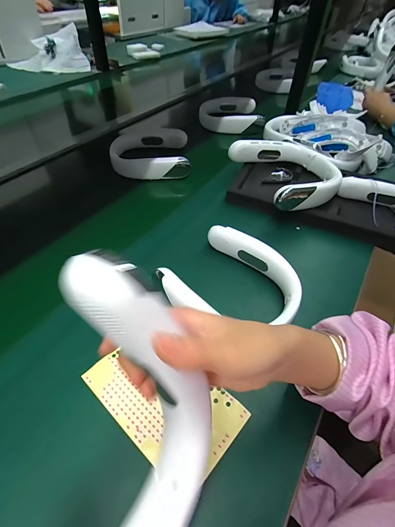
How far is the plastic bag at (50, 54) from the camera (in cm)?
126.7
